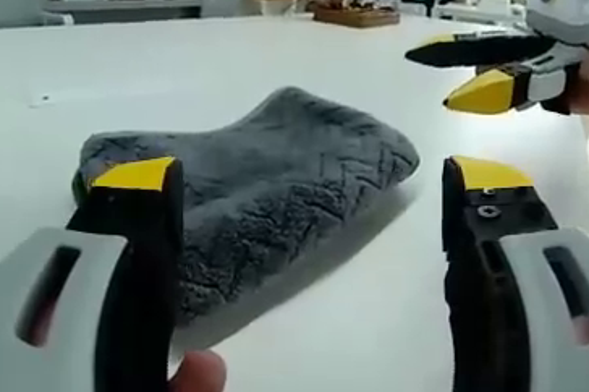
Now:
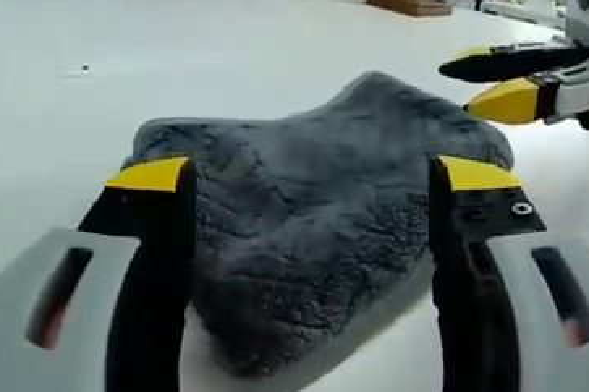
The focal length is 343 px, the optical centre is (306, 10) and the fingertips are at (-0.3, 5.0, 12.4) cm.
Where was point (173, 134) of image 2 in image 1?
[109, 146]
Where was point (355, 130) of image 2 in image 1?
[266, 137]
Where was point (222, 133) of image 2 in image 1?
[149, 144]
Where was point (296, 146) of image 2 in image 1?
[210, 152]
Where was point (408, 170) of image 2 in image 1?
[304, 169]
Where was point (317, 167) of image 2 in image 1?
[224, 168]
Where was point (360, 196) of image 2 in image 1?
[254, 190]
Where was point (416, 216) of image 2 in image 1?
[295, 204]
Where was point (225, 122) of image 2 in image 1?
[152, 134]
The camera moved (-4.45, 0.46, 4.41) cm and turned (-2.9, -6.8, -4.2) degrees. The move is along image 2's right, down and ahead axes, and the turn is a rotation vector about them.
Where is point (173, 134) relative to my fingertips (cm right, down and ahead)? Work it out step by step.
Match in image 1: (109, 146)
Lens distortion: too large to triangulate
Depth by eye: about 18.2 cm
Right of the camera: about -7.9 cm
Down from the camera: about 7.3 cm
Offset = (right, down, depth) - fingertips = (-7.9, 7.3, 18.2) - (-0.3, 5.0, 12.4) = (-7.6, 2.3, 5.8) cm
Between the fingers? no
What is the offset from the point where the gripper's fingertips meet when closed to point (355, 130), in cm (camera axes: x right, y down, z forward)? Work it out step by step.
Match in image 1: (266, 137)
Lens distortion: too large to triangulate
Depth by eye: about 23.6 cm
Right of the camera: about 3.5 cm
Down from the camera: about 8.7 cm
Offset = (right, down, depth) - fingertips = (3.5, 8.7, 23.6) - (-0.3, 5.0, 12.4) = (3.8, 3.7, 11.2) cm
Between the fingers? no
